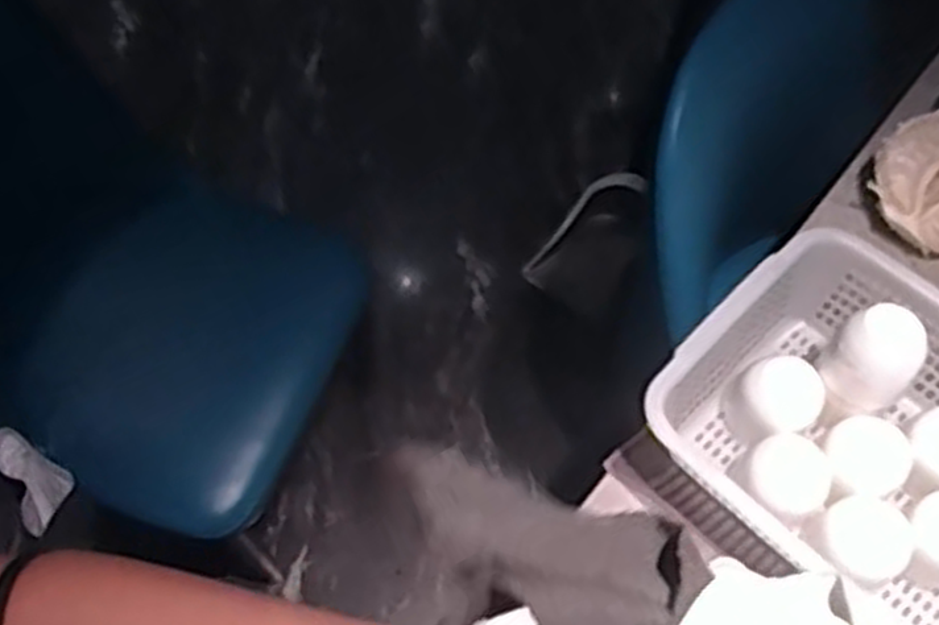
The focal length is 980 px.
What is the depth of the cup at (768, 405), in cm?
83.8
